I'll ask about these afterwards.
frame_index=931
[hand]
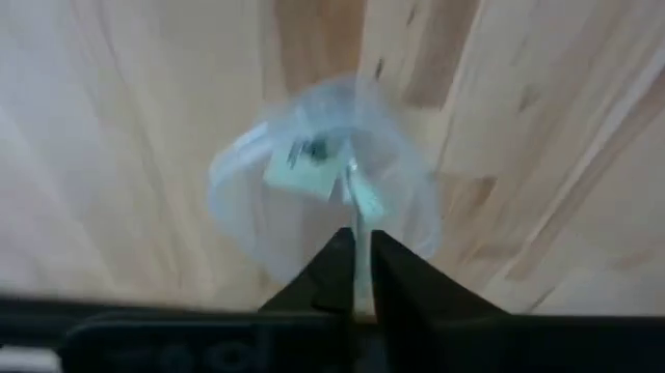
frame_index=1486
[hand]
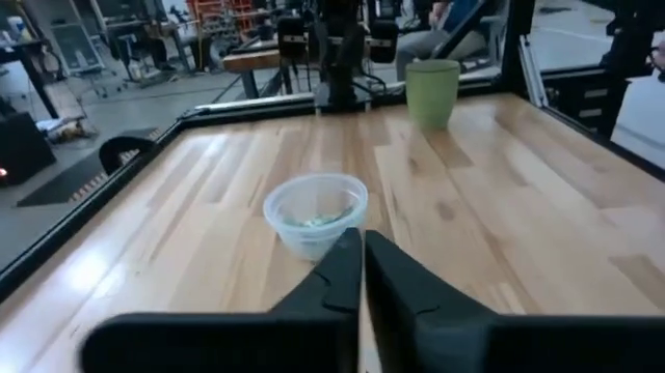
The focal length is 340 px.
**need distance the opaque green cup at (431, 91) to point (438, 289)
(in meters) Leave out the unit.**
0.539

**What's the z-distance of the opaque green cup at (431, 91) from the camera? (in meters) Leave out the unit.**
0.555

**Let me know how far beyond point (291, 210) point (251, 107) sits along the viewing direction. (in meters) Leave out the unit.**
0.421

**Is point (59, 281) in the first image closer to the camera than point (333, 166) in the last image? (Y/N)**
Y

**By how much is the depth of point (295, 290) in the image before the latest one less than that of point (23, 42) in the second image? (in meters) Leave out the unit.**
3.231

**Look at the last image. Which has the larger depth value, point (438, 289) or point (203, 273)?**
point (203, 273)

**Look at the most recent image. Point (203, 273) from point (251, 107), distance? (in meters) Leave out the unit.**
0.535

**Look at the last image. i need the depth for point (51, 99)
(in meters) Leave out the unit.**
3.525

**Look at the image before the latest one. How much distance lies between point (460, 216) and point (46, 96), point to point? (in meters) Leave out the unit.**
0.241

